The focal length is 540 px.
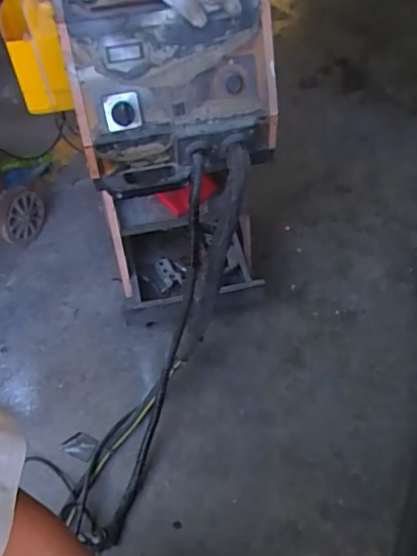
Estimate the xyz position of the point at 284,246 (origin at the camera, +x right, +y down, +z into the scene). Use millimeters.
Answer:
(241, -99, 1693)

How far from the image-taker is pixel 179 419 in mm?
1372

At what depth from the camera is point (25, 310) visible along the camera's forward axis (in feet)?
5.19

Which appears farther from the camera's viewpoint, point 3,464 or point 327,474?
point 327,474

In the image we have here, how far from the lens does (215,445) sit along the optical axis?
1.35 m

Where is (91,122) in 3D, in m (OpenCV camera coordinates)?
(-0.209, -0.278, 0.972)

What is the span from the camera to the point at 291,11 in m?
2.56

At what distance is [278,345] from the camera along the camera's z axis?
4.915 ft

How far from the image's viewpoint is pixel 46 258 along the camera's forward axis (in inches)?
67.14

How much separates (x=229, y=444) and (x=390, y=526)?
1.383 feet

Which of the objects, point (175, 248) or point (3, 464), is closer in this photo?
point (3, 464)

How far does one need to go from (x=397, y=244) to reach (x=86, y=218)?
102.3cm

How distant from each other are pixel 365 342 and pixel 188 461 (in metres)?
0.61

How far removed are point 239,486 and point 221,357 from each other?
0.34m

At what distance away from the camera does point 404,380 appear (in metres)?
1.49

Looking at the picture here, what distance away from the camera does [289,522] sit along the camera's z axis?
1.25 metres

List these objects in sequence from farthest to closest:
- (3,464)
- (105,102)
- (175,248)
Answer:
1. (175,248)
2. (105,102)
3. (3,464)

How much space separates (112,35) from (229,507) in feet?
3.46

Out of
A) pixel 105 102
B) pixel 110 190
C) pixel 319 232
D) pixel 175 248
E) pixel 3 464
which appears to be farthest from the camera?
pixel 319 232

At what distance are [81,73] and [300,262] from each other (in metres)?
0.93

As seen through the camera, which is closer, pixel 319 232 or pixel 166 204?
pixel 166 204

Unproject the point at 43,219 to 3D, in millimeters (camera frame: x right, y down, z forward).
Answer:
(-530, -186, 1736)

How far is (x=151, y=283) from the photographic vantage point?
151.1 cm
